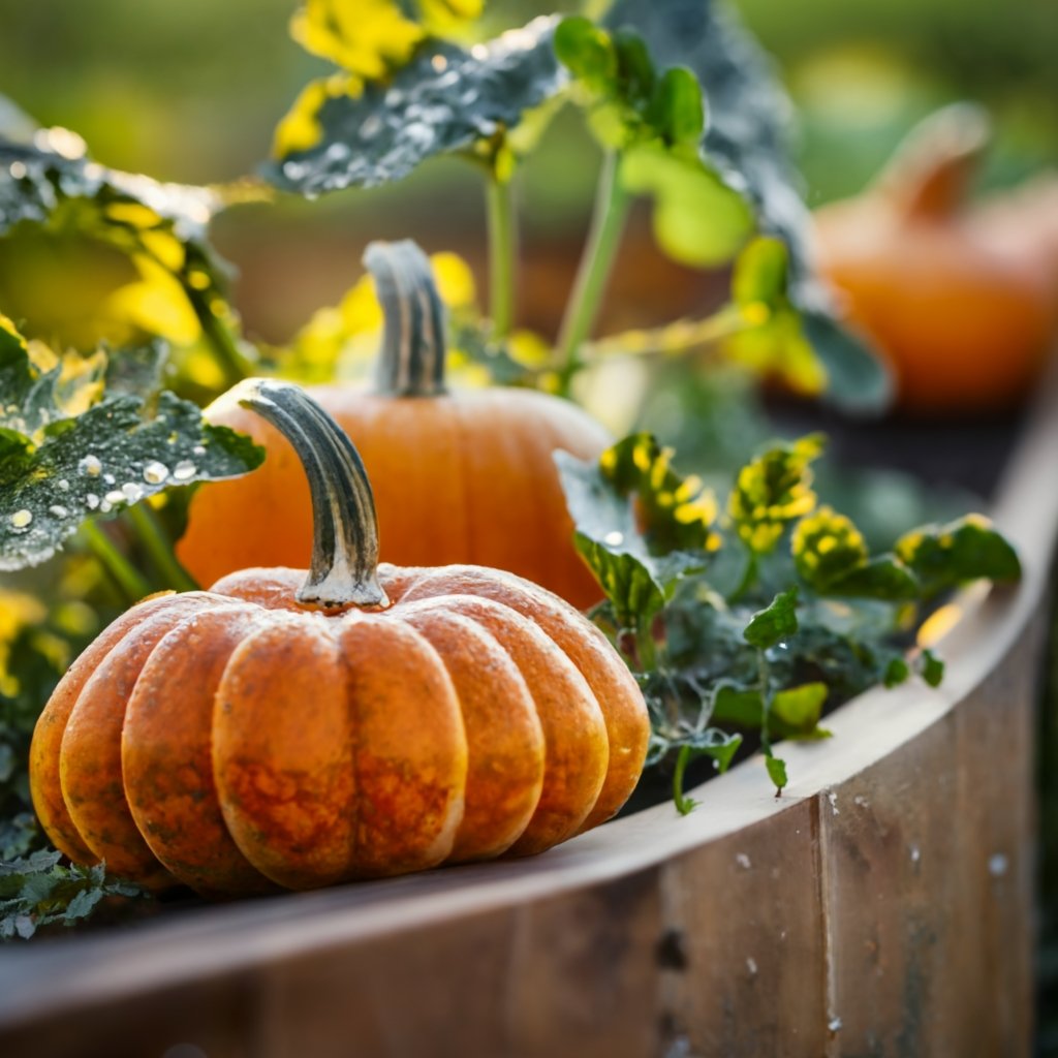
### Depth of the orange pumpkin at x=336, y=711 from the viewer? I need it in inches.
About 21.9 inches.

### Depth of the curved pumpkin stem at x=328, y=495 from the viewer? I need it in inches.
About 24.0 inches.

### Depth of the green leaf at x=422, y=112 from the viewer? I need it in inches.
About 31.5 inches.

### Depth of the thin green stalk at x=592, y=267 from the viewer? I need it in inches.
About 37.6 inches.

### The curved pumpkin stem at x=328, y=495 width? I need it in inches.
Close to 0.7 inches.

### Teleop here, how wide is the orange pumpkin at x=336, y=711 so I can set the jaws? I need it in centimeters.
17.3 centimeters, roughly.

